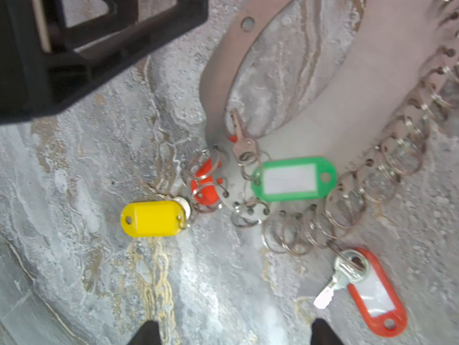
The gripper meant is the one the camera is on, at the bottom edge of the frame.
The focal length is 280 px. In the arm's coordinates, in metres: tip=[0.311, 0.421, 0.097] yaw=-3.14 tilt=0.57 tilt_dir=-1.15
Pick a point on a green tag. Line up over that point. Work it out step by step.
Green tag: at (297, 179)
Spot straight below the gripper: (261, 270)
Error right in the image: about 0.022 m
Error up in the image: about 0.052 m
Image right, in the arm's axes = (cos(yaw), sin(yaw)) = (cos(-3.14), sin(-3.14)) = (-1.000, -0.002)
Image up, in the arm's axes = (-sin(yaw), cos(yaw)) = (0.002, -1.000)
Move = error right * image right + error up * image up = 0.022 * (-1.000, -0.002) + 0.052 * (0.002, -1.000) = (-0.022, -0.052) m
Target = tip + move = (0.311, 0.421) + (-0.022, -0.052) = (0.289, 0.369) m
Length of the move = sqrt((-0.022)^2 + (-0.052)^2) = 0.056 m
Already lined up (within 0.02 m)? 0.056 >= 0.02, so no
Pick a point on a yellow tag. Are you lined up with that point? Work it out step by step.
Yellow tag: at (157, 218)
Spot straight below the gripper: (261, 270)
Error right in the image: about -0.069 m
Error up in the image: about 0.029 m
Image right, in the arm's axes = (cos(yaw), sin(yaw)) = (cos(-3.14), sin(-3.14)) = (-1.000, -0.002)
Image up, in the arm's axes = (-sin(yaw), cos(yaw)) = (0.002, -1.000)
Move = error right * image right + error up * image up = -0.069 * (-1.000, -0.002) + 0.029 * (0.002, -1.000) = (0.069, -0.029) m
Target = tip + move = (0.311, 0.421) + (0.069, -0.029) = (0.380, 0.392) m
Length of the move = sqrt(0.069^2 + (-0.029)^2) = 0.075 m
Lined up (within 0.02 m)? 0.075 >= 0.02, so no
